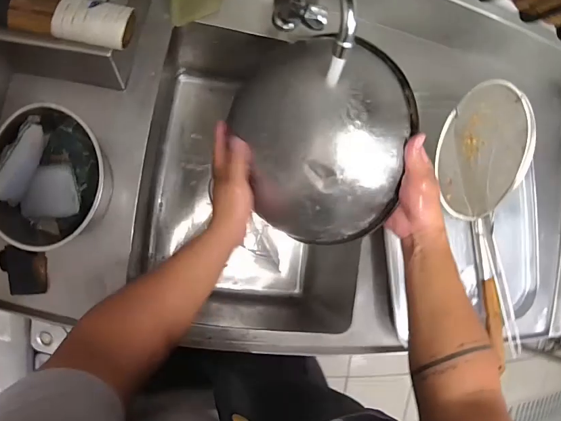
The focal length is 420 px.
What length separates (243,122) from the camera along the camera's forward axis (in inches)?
21.94

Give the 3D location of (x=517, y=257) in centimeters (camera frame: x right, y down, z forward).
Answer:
(47.1, 10.8, 74.5)

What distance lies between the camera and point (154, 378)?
19.56 inches

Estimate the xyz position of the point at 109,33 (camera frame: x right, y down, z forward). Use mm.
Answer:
(-189, -182, 393)

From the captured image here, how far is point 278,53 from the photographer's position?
597 mm

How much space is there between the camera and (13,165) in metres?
0.45

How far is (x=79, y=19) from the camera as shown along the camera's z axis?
38.5cm

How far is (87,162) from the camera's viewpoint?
1.820ft

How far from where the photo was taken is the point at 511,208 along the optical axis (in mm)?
749

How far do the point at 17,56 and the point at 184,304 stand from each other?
454mm

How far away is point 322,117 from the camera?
0.48 metres

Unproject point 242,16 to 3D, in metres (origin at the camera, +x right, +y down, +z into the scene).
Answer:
(-0.069, -0.312, 0.628)

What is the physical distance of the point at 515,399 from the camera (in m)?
1.81
